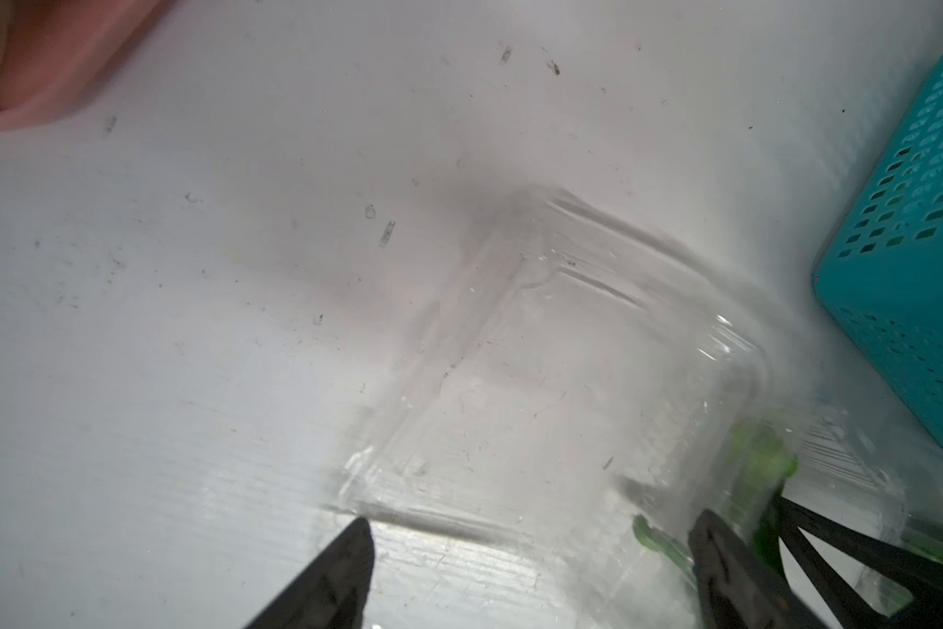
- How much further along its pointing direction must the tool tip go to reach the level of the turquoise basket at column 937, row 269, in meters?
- 0.098 metres forward.
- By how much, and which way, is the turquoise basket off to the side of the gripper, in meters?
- Just about 0.188 metres right.
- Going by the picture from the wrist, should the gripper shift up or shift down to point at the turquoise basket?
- I'd say up.
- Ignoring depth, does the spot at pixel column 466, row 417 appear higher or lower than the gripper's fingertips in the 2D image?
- The spot at pixel column 466, row 417 is higher in the 2D image.
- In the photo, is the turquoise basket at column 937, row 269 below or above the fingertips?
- The turquoise basket at column 937, row 269 appears above the fingertips in the photo.
